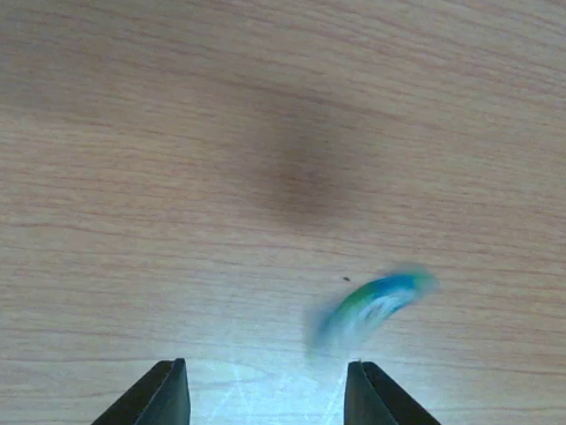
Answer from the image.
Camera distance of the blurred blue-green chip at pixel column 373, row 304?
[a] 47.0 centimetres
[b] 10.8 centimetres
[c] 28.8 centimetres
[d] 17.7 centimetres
d

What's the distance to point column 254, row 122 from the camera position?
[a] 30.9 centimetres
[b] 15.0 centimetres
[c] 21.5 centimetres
b

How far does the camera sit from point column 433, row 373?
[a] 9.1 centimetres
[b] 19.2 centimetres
b

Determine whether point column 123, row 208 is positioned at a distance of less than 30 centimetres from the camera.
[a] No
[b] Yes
b

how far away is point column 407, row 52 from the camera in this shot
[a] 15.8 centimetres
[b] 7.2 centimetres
a

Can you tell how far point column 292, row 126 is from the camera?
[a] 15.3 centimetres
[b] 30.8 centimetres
a

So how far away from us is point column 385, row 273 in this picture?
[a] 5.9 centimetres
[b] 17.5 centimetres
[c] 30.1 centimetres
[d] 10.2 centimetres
b

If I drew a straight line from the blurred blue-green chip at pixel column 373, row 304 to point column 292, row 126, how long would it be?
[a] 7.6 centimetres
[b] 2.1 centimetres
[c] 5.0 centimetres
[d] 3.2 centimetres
a

